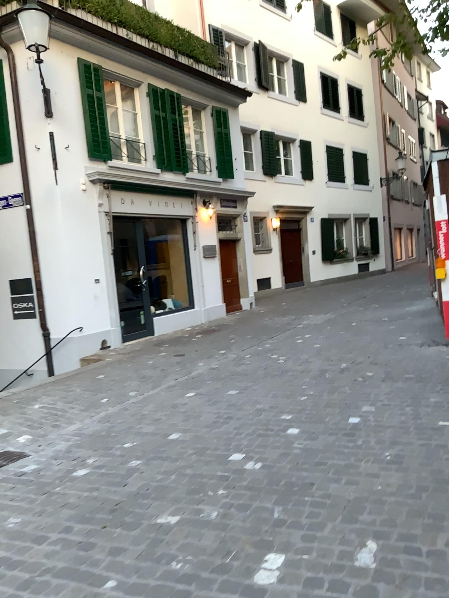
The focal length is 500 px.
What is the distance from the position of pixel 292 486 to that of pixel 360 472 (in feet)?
1.45

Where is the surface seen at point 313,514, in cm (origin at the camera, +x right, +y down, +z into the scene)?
(47, 116, 261)

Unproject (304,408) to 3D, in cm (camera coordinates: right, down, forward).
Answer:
(71, 103, 442)

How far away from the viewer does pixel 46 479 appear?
355 centimetres

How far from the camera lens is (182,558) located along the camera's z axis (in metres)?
2.34

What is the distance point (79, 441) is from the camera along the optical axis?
14.3ft

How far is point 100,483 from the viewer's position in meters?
3.35

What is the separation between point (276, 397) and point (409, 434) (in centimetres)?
156

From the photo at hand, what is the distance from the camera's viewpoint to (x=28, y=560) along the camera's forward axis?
248 centimetres

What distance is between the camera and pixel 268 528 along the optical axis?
2.52 metres

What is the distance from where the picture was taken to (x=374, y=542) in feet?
7.54

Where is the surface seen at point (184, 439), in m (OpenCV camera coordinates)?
(-0.32, 1.20, 4.08)

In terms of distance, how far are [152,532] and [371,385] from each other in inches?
114

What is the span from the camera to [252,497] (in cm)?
288

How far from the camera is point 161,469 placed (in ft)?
11.4
